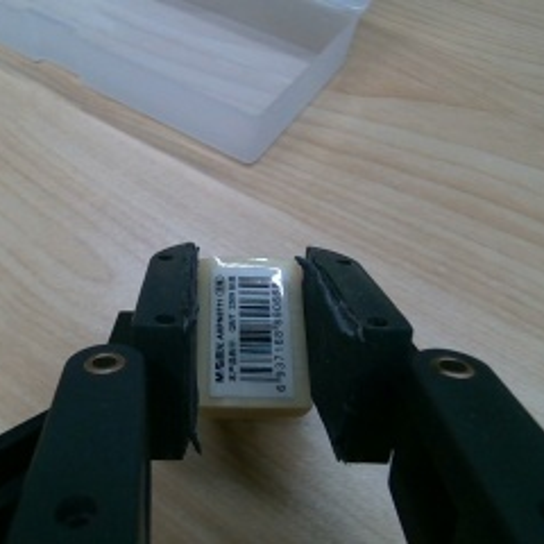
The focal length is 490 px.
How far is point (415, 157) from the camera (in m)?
0.162
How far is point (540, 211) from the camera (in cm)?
15.1
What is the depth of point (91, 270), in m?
0.134
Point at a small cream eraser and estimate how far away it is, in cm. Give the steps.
Position in the image: (252, 345)
Edge pixels: (255, 259), (255, 418)
Size in pixels = 418 − 259 = 159 px
Real size ≈ 3.2 cm
Distance = focal length × real size / size in pixels = 490 × 3.2 / 159 = 9.9 cm
